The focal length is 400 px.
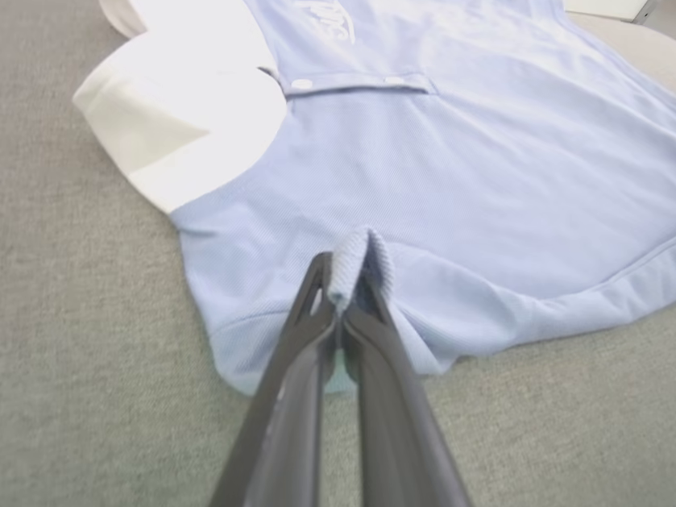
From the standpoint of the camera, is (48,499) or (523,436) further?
(523,436)

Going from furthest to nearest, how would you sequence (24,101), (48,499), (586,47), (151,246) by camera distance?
(586,47), (24,101), (151,246), (48,499)

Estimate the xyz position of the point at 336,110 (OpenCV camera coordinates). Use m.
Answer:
(-0.001, -0.089, 0.241)

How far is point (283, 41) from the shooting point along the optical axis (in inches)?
10.54

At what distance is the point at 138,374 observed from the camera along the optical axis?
148mm

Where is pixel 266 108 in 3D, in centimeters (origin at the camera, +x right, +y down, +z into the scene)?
(-4.0, -8.1, 21.3)

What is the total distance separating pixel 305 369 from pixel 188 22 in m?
0.214

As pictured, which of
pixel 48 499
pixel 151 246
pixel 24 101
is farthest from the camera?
pixel 24 101

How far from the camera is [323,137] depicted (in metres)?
0.225

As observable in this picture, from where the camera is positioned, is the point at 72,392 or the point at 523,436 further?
the point at 523,436

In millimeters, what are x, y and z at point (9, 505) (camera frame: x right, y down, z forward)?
(-106, 81, 120)

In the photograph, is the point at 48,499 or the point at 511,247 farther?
the point at 511,247

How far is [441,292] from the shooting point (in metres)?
0.186

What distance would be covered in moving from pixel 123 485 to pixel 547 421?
0.583 feet

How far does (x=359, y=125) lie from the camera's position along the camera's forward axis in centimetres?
23.9

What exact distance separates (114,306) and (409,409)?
13.8cm

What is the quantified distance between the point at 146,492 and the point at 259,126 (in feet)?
0.550

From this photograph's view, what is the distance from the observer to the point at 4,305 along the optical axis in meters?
0.146

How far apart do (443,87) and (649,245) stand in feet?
0.569

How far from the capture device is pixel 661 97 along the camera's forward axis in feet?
1.218

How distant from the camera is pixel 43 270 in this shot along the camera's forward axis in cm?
15.6

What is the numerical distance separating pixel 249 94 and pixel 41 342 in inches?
5.96

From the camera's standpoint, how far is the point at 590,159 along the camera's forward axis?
0.286m
